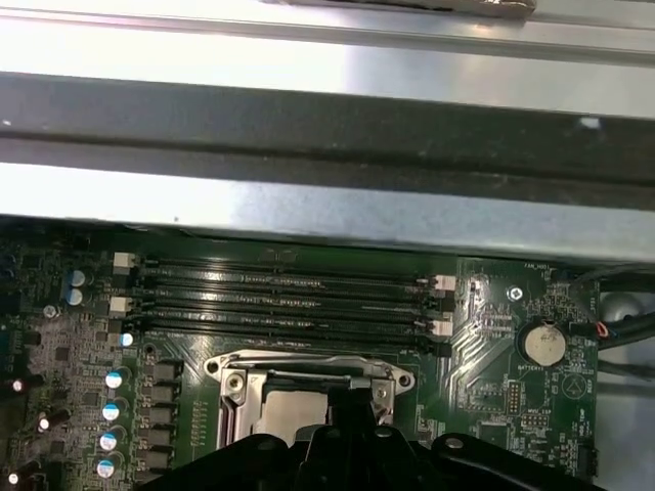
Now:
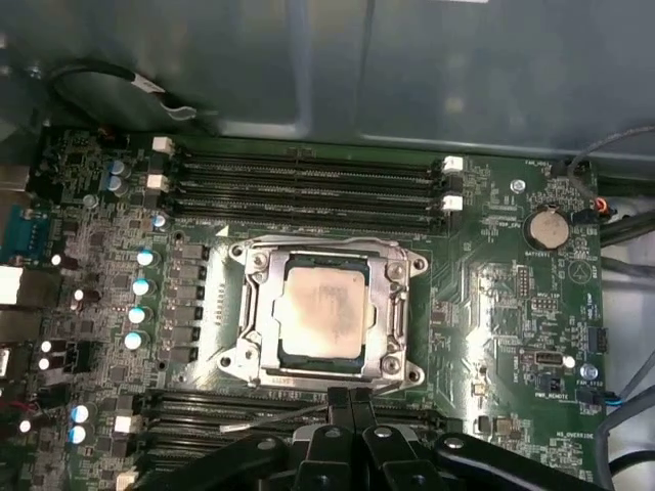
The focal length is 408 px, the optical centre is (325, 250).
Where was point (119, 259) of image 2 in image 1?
[87, 374]
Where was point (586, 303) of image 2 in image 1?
[579, 419]
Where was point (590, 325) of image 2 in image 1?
[580, 443]
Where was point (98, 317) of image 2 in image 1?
[69, 437]
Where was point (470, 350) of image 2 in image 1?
hidden
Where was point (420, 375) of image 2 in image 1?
out of view
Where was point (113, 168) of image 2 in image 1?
[73, 278]
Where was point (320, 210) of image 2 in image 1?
[301, 322]
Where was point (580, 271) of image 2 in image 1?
[575, 385]
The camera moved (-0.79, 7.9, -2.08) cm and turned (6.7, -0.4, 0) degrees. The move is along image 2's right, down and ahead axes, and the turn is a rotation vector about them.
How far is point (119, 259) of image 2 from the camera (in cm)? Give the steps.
In image 1: (87, 374)
Lens distortion: small
With the camera's turn undone = (87, 374) rotated by (-6.7, 0.4, 0) degrees = (80, 428)
Parallax in y = 428 - 259 = 169 px
Pixels from centre = 428 - 250 = 178 px
Depth = (focal length * move down - pixels from centre * move ahead) / parallax = (408 * 7.9 - 178 * (-2.08)) / 169 = (3223.2 - (-370.24)) / 169 = 3593.44 / 169 = 21.3 cm
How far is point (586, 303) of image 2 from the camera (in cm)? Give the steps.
In image 1: (579, 419)
Lens distortion: small
With the camera's turn undone = (579, 419) rotated by (-6.7, 0.4, 0) degrees = (598, 479)
Parallax in y = 479 - 303 = 176 px
Pixels from centre = 479 - 250 = 229 px
Depth = (focal length * move down - pixels from centre * move ahead) / parallax = (408 * 7.9 - 229 * (-2.08)) / 176 = (3223.2 - (-476.32)) / 176 = 3699.52 / 176 = 21.0 cm
